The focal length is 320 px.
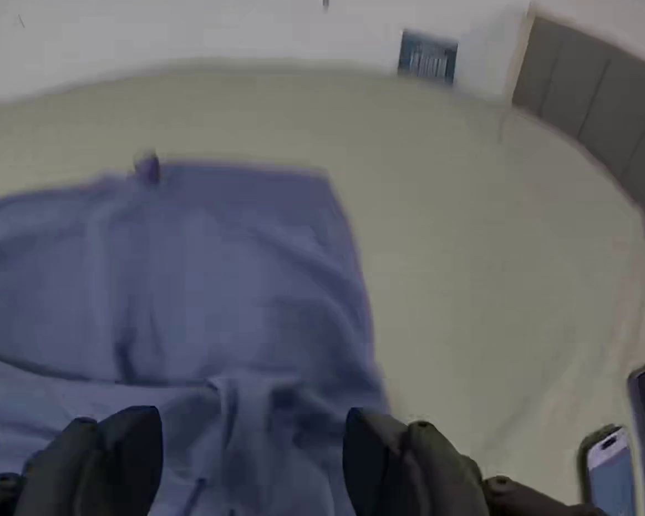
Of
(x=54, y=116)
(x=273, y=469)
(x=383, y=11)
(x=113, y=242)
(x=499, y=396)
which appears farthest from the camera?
(x=383, y=11)

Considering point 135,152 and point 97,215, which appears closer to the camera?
point 97,215

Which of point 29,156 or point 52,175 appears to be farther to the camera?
point 29,156

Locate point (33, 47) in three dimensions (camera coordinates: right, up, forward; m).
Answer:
(-0.881, 0.726, 0.563)

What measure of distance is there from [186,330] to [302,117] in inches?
14.46

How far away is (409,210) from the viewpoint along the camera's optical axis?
11.94 inches

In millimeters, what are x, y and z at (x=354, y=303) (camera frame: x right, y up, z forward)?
(22, -31, 214)

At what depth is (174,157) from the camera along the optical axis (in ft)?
1.07

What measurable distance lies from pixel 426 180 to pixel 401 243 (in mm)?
123

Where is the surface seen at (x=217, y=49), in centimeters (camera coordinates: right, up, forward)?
(-26.7, 59.7, 73.4)

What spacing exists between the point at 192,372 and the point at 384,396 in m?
0.12

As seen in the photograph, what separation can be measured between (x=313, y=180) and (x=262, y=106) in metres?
0.24

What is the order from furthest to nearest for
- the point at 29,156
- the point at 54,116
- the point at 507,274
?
the point at 54,116
the point at 29,156
the point at 507,274

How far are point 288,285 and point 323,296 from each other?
2.5cm

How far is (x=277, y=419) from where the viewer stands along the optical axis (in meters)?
0.18

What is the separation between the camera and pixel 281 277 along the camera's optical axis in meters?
0.22

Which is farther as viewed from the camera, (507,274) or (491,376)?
(507,274)

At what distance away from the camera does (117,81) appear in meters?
0.62

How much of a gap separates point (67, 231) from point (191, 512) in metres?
0.25

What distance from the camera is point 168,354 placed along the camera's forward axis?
18.5cm

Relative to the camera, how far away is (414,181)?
0.34 m

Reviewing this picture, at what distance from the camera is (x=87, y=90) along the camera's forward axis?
0.57m

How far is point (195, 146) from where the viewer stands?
13.71 inches
